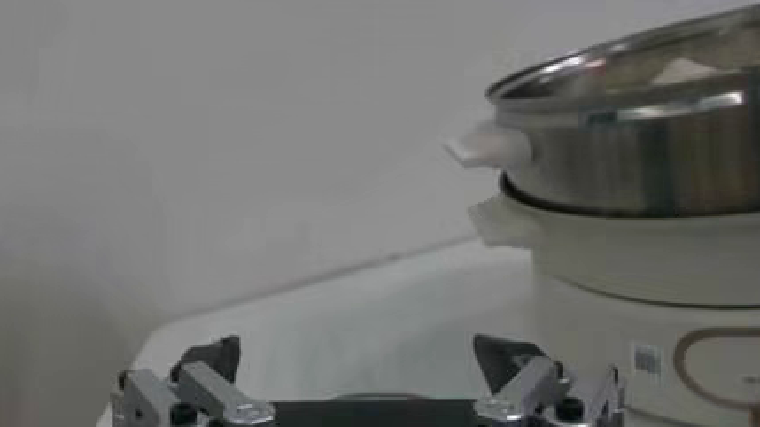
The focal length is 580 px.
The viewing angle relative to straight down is 74°.
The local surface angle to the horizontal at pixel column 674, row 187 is 87°.
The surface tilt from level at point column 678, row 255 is 85°.
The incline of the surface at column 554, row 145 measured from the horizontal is 85°.
